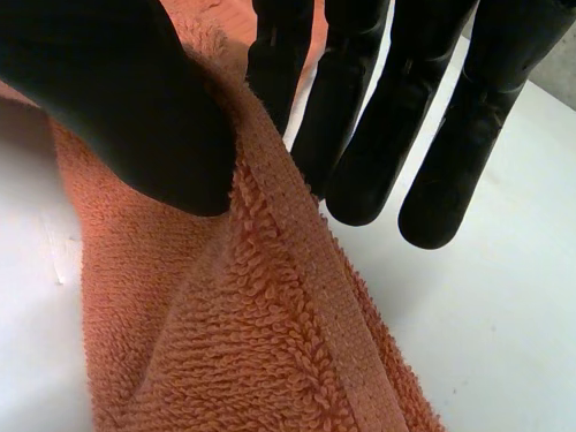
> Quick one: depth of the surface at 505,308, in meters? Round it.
0.22m.
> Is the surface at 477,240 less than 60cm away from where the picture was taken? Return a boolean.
True
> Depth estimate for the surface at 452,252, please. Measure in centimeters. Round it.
23cm.
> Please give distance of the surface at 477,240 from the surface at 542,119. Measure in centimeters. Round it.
30cm.
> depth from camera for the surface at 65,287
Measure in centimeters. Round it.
15cm.
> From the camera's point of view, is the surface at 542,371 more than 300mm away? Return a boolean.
False
